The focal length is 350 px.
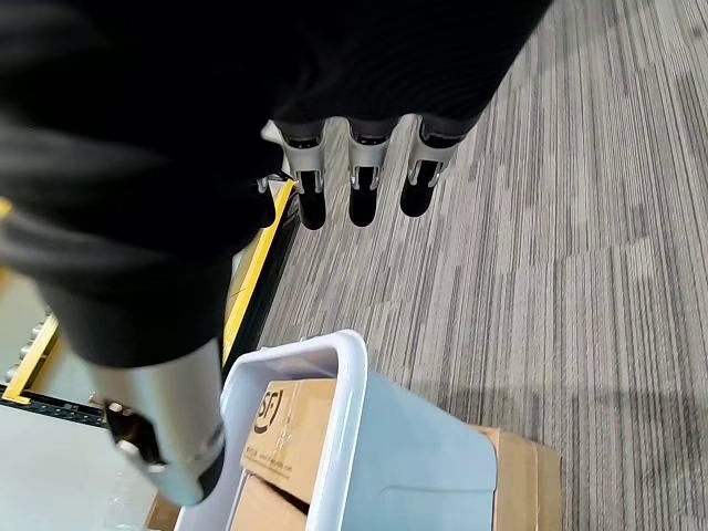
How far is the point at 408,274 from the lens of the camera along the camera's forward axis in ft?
3.069

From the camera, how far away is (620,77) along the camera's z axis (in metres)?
0.699

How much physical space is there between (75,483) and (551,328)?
5.380 feet

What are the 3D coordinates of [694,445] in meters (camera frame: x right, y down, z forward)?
(0.399, 0.182, 0.383)

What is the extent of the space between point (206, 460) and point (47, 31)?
80 millimetres

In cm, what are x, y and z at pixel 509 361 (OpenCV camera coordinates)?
(29.8, 13.6, 60.6)

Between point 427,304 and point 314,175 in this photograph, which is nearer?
point 314,175

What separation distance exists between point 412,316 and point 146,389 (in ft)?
2.703

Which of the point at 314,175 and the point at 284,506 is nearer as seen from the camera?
the point at 314,175

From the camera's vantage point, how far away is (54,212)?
0.157ft

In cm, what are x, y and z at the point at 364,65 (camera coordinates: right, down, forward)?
(0.5, -4.1, 6.6)

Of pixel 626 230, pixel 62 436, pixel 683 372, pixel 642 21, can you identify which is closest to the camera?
pixel 683 372

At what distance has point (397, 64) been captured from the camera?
0.218 feet

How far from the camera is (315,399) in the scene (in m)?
0.350

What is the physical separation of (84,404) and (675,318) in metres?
1.734

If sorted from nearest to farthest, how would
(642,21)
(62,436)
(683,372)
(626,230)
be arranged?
(683,372) → (626,230) → (642,21) → (62,436)

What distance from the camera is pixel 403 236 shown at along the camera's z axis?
103.6cm

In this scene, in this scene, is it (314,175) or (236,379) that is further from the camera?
(236,379)

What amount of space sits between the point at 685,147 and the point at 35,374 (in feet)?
6.272

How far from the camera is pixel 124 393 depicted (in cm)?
6.3

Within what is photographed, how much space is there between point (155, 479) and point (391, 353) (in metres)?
0.802

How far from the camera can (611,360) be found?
48.8 cm

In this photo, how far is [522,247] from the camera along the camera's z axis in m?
0.697
